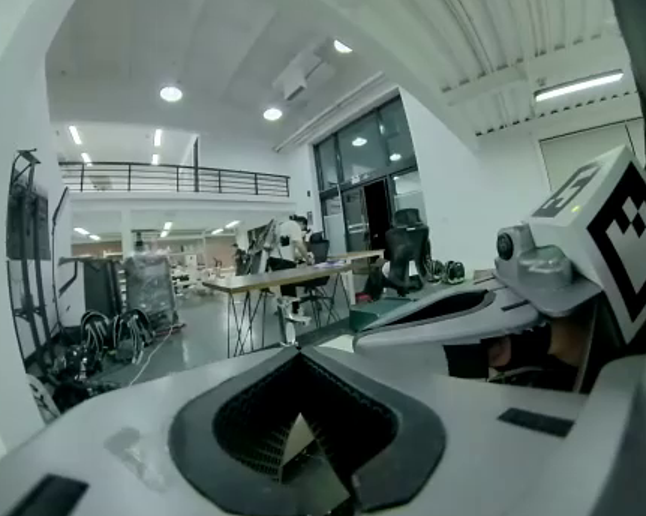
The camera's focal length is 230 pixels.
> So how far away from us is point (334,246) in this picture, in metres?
Roughly 7.130 m
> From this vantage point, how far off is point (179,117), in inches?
Roughly 200.7 in
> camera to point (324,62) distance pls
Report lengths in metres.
Roughly 4.423 m
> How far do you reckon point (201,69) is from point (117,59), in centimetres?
Roughly 210.8 cm
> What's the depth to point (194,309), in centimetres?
Roughly 371.2 cm
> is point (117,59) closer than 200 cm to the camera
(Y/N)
N
